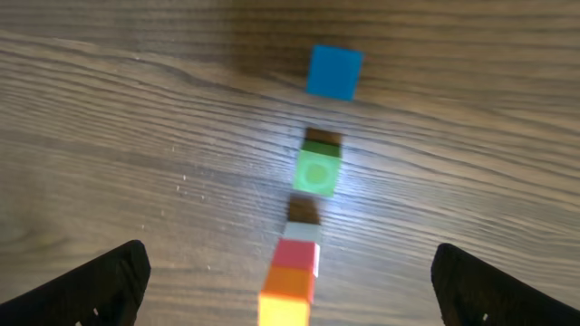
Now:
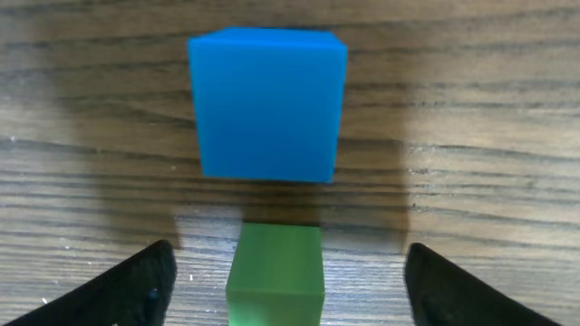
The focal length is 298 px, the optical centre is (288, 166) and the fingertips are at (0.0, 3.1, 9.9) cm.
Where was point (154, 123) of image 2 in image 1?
[278, 82]
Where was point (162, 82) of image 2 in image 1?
[286, 66]
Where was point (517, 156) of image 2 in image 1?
[436, 120]
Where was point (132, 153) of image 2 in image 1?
[264, 96]
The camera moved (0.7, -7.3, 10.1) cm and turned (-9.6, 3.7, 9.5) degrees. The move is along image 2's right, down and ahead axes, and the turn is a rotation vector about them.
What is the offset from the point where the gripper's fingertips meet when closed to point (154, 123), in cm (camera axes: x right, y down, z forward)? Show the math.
Same point in image 1: (278, 82)
Lens distortion: small
Without the rotation = (278, 82) rotated by (9.6, -3.7, -9.5) degrees = (238, 29)
Disparity in y = 29 - 123 = -94 px
Pixels from centre = 29 - 166 = -137 px
Depth = (focal length · move down - pixels from centre · move ahead) / disparity = (298 · (-7.3) - (-137) · 10.1) / (-94) = (-2175.4 - (-1383.7)) / (-94) = -791.7 / (-94) = 8.4 cm
Right of the camera = (x - centre x) · depth / focal length = (154 - 288) · 8.4 / 298 = -3.8 cm
Down from the camera = (y - centre y) · depth / focal length = (123 - 166) · 8.4 / 298 = -1.2 cm
Offset = (right, down, depth) - fingertips = (-3.8, -1.2, 8.4) - (0.0, 3.1, 9.9) = (-3.8, -4.3, -1.5) cm
Is that point where the fingertips would close? no
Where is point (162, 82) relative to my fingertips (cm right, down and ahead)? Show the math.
Same point in image 1: (286, 66)
Lens distortion: small
Without the rotation = (286, 66) rotated by (9.6, -3.7, -9.5) degrees = (244, 10)
Disparity in x = 244 - 162 = 82 px
Pixels from centre = 244 - 288 = -44 px
Depth = (focal length · move right - pixels from centre · move ahead) / disparity = (298 · 0.7 - (-44) · 10.1) / 82 = (208.6 - (-444.4)) / 82 = 653 / 82 = 8.0 cm
Right of the camera = (x - centre x) · depth / focal length = (162 - 288) · 8.0 / 298 = -3.4 cm
Down from the camera = (y - centre y) · depth / focal length = (82 - 166) · 8.0 / 298 = -2.3 cm
Offset = (right, down, depth) - fingertips = (-3.4, -2.3, 8.0) - (0.0, 3.1, 9.9) = (-3.4, -5.4, -1.9) cm
Is that point where the fingertips would close? no
